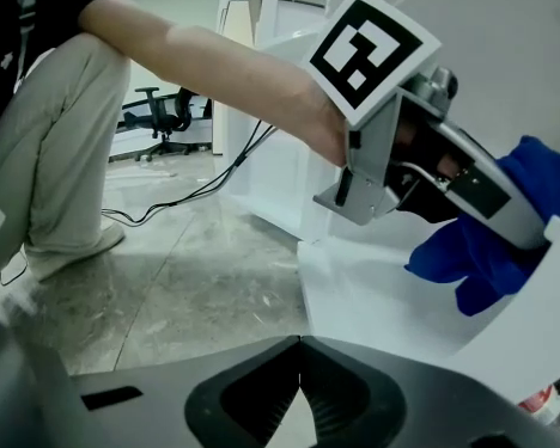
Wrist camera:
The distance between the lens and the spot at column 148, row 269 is 32 cm.
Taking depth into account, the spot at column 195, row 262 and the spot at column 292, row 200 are 23 cm apart.
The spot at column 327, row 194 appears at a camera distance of 18 cm.
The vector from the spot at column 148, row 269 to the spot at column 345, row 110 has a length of 41 cm.
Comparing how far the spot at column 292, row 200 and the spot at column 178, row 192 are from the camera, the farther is the spot at column 178, row 192.
